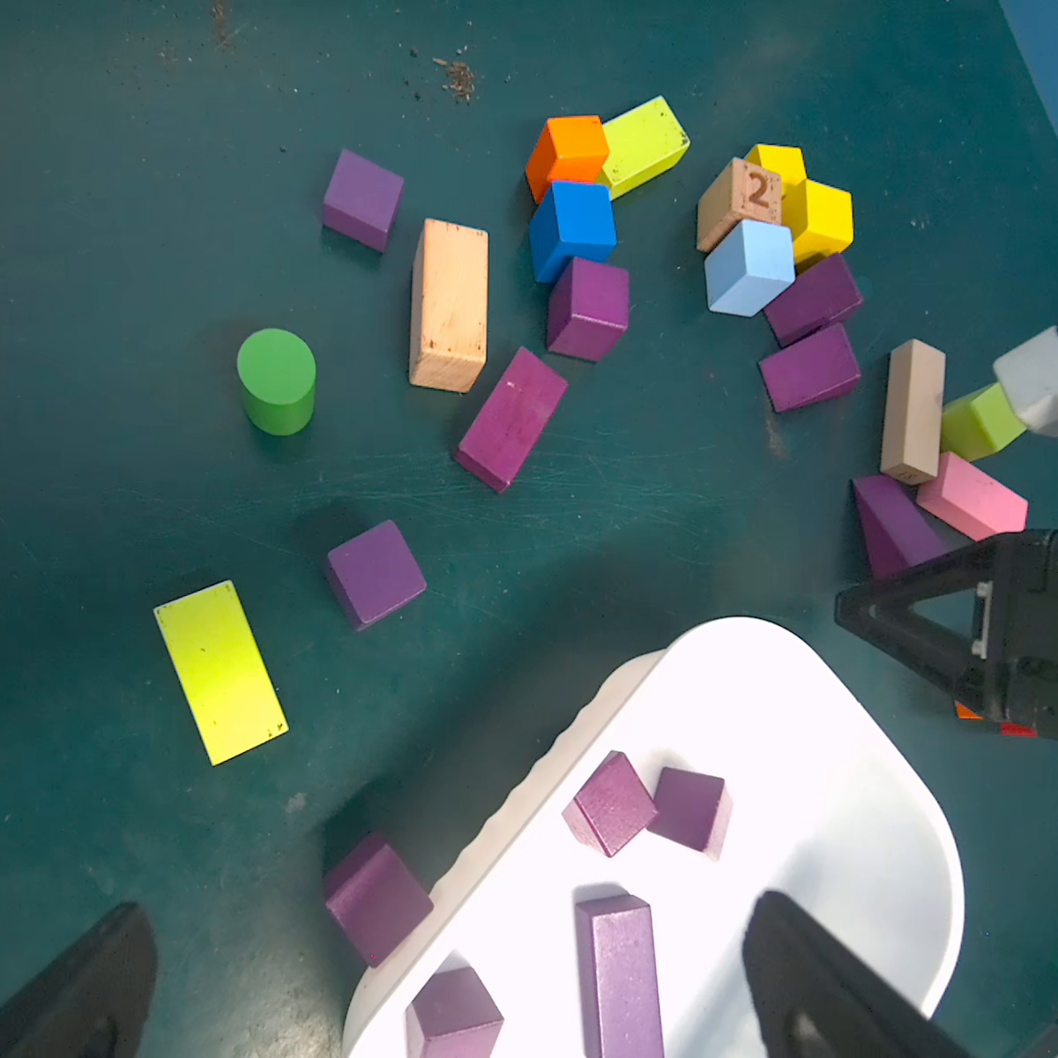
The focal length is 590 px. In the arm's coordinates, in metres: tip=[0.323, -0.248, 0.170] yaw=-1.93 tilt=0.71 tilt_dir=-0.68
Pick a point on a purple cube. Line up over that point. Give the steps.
Purple cube: at (362, 200)
Where the gripper would land: (348, 778)
Offset right in the picture ≈ -0.004 m
Offset up in the picture ≈ 0.232 m
Picture right, in the arm's axes = (cos(yaw), sin(yaw)) = (cos(-1.93), sin(-1.93)) = (-0.352, -0.936)
Picture up, in the arm's axes = (-sin(yaw), cos(yaw)) = (0.936, -0.352)
Move = offset right * picture right + offset up * picture up = -0.004 * (-0.352, -0.936) + 0.232 * (0.936, -0.352) = (0.219, -0.078) m
Goal = tip + move = (0.323, -0.248) + (0.219, -0.078) = (0.542, -0.326) m
Length of the move = sqrt(0.219^2 + (-0.078)^2) = 0.232 m
Lined up before moving (within 0.02 m)? 0.232 >= 0.02, so no
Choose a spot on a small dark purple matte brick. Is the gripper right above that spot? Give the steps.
Small dark purple matte brick: at (380, 905)
Where the gripper would land: (348, 778)
Offset right in the picture ≈ 0.010 m
Offset up in the picture ≈ -0.037 m
Picture right, in the arm's axes = (cos(yaw), sin(yaw)) = (cos(-1.93), sin(-1.93)) = (-0.352, -0.936)
Picture up, in the arm's axes = (-sin(yaw), cos(yaw)) = (0.936, -0.352)
Move = offset right * picture right + offset up * picture up = 0.010 * (-0.352, -0.936) + (-0.037) * (0.936, -0.352) = (-0.038, 0.004) m
Goal = tip + move = (0.323, -0.248) + (-0.038, 0.004) = (0.285, -0.244) m
Length of the move = sqrt((-0.038)^2 + 0.004^2) = 0.038 m
Lined up (within 0.02 m)? 0.038 >= 0.02, so no
